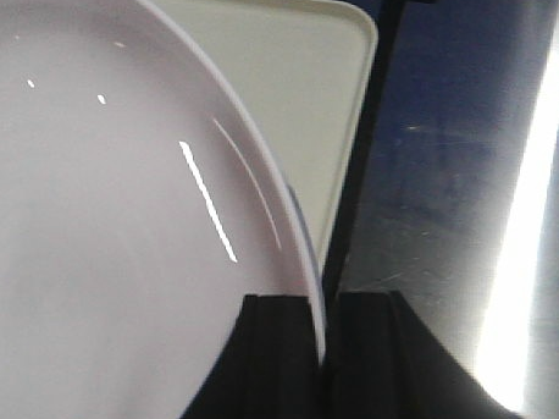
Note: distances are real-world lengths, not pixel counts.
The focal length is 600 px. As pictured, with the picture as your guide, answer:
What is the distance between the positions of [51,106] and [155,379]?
0.08m

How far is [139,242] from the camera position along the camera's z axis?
16.3 centimetres

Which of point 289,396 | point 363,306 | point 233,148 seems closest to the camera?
point 289,396

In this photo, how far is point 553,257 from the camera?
0.32 m

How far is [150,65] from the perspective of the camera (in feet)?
0.51

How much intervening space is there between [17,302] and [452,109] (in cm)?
28.1

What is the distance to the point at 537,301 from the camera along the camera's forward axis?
0.31 meters

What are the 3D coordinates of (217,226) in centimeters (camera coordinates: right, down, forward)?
(-1.6, 0.4, 15.5)

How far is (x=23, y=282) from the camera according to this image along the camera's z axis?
178 millimetres

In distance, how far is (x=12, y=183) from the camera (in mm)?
178

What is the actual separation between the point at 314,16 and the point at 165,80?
28.8 cm

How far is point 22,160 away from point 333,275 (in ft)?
0.60

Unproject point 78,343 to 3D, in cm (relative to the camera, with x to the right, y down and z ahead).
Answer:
(-5.5, 3.7, 17.3)

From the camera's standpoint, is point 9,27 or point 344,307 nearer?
point 344,307

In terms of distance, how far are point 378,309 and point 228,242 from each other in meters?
0.06

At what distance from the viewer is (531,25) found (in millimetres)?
404

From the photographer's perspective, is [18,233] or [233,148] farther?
[18,233]

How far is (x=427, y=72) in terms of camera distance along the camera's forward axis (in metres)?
0.39

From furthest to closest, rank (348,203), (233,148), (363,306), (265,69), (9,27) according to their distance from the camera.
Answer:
(265,69) → (348,203) → (9,27) → (233,148) → (363,306)

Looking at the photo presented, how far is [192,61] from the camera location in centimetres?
14.3

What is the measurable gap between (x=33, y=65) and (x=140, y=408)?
98 millimetres

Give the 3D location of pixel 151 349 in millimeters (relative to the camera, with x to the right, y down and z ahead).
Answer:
(-33, 37, 164)

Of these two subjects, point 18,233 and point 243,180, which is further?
point 18,233
